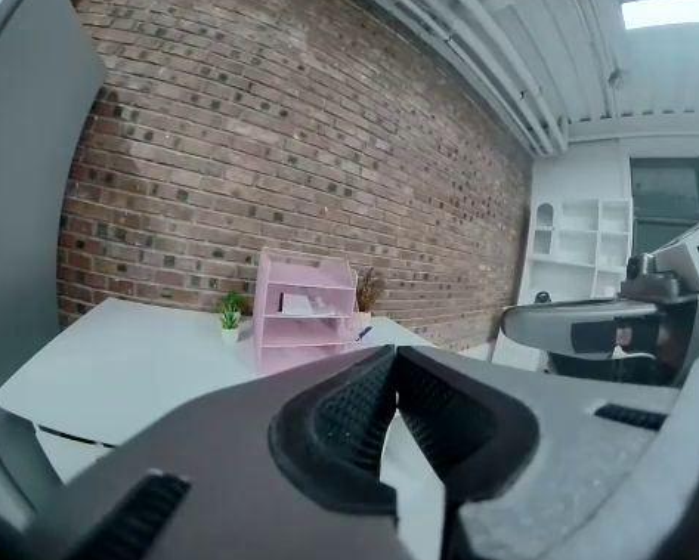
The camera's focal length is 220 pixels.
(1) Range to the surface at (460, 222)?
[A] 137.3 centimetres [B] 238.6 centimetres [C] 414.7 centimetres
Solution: [A] 137.3 centimetres
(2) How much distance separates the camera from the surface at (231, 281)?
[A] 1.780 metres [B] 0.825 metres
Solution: [B] 0.825 metres
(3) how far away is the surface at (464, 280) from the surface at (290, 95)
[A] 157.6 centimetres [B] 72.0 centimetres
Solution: [A] 157.6 centimetres
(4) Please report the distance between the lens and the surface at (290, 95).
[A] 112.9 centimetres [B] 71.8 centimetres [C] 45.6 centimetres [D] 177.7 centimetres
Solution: [B] 71.8 centimetres
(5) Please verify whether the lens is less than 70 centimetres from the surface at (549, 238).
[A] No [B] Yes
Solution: [A] No
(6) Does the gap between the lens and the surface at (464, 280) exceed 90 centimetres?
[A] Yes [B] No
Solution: [A] Yes
